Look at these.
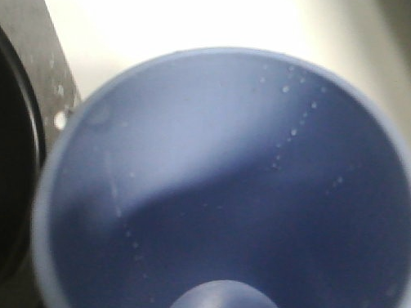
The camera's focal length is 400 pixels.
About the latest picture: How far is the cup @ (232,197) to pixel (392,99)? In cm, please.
18.0 centimeters
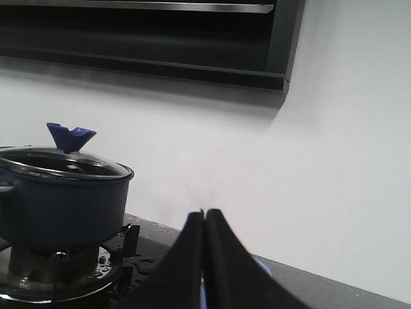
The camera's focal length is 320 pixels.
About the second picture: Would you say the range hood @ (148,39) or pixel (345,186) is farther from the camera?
the range hood @ (148,39)
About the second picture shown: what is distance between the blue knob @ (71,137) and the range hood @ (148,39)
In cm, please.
31.8 centimeters
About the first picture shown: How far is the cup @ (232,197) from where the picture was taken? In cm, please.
15.1 centimeters
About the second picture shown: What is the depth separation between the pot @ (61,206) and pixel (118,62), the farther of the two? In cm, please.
27.3 centimeters
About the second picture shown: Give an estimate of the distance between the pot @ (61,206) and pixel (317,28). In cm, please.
48.5 centimeters
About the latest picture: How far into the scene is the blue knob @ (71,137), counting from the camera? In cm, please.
40.3 centimeters
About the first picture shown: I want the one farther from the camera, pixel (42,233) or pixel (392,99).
pixel (392,99)
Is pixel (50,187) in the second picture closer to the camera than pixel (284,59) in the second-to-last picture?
no
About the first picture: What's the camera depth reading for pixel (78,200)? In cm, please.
10.2 centimeters
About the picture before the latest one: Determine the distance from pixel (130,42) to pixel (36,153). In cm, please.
23.9 centimeters
